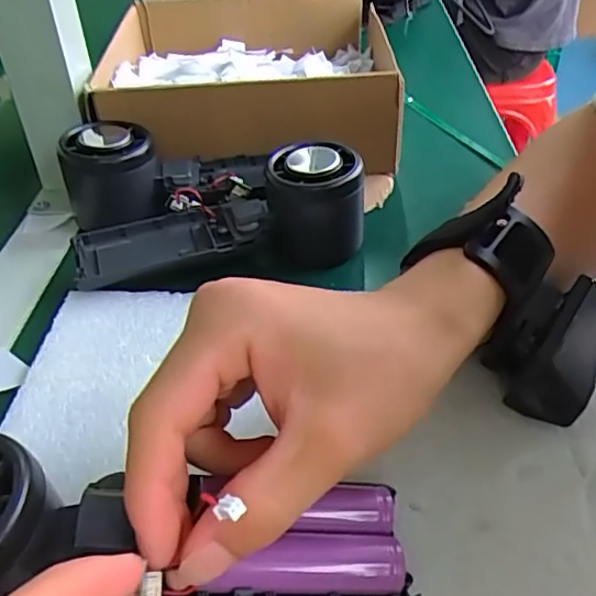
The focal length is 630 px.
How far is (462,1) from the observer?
0.973 meters

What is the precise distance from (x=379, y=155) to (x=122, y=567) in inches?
13.08

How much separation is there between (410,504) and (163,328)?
14.8 centimetres

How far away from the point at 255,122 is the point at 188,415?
28.1 centimetres

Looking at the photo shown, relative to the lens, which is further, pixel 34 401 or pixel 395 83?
pixel 395 83

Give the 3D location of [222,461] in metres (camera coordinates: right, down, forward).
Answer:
(-0.025, 0.054, 0.209)

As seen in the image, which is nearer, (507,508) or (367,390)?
(367,390)

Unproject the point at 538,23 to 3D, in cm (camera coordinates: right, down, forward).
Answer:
(49.1, -56.1, 126.1)

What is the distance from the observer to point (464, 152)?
1.517 feet

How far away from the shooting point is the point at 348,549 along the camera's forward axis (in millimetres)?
202

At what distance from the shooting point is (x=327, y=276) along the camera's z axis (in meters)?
0.357

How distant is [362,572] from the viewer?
0.650 ft

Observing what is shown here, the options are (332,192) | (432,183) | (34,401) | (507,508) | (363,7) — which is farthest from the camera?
(363,7)

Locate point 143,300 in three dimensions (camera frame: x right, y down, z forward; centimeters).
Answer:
(-8.0, 0.1, 32.7)

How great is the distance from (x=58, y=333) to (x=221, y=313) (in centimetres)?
16.4

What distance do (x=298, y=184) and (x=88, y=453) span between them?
0.168 meters

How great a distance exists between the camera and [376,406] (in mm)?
188

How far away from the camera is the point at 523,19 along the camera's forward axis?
4.092 feet

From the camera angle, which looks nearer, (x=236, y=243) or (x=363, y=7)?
(x=236, y=243)

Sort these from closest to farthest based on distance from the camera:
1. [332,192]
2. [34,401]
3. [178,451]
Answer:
[178,451], [34,401], [332,192]

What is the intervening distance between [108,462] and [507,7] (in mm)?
1273

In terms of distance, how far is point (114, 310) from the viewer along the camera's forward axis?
1.059 feet

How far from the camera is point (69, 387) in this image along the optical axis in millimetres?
284
